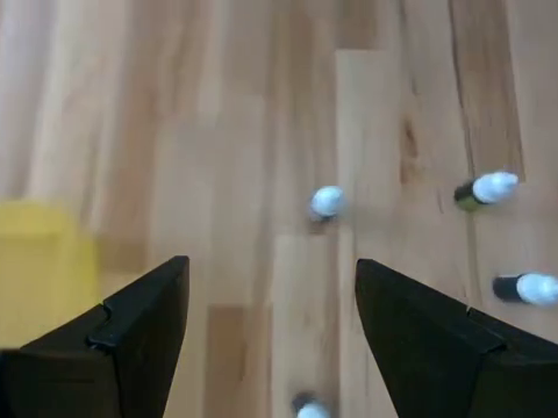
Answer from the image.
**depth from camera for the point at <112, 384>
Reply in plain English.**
Approximately 5.8 cm.

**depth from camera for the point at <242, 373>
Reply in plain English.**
Approximately 24.0 cm.

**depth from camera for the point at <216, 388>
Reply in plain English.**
Approximately 23.7 cm.

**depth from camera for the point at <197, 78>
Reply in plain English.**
Approximately 28.2 cm.

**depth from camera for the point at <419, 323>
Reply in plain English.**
Approximately 7.5 cm.

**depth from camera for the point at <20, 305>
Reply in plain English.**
Approximately 23.9 cm.

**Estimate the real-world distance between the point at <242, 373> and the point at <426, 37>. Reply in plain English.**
They're about 28.1 cm apart.

